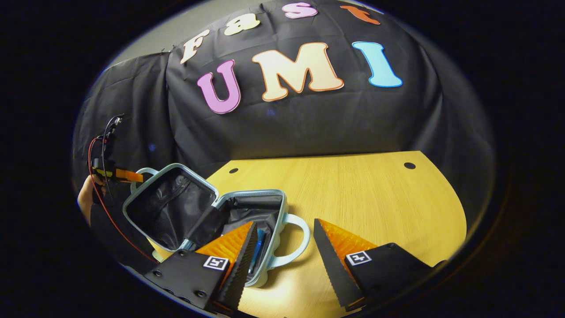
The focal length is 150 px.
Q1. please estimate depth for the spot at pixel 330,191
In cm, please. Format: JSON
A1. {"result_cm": 45.3}

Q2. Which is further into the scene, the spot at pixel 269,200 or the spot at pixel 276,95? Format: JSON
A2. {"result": "spot at pixel 276,95"}

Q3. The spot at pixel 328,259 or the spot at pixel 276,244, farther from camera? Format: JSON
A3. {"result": "spot at pixel 276,244"}

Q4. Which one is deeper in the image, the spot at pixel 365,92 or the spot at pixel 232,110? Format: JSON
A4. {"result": "spot at pixel 232,110"}

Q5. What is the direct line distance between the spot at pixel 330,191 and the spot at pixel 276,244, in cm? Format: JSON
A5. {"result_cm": 27.4}

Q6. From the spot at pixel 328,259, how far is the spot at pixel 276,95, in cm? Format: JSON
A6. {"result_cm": 65.9}

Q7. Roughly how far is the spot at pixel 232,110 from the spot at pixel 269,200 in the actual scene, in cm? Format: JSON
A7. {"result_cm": 54.1}

